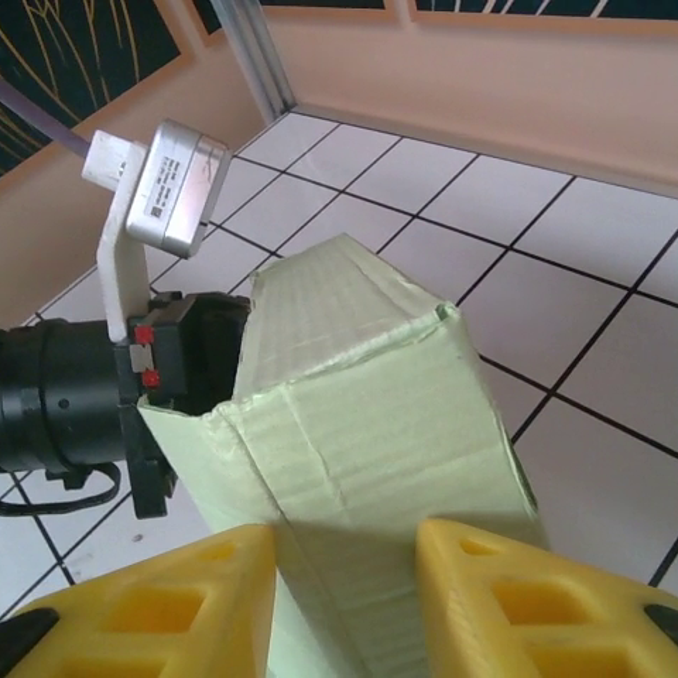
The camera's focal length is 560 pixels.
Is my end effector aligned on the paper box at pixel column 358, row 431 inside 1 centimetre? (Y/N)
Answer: N.
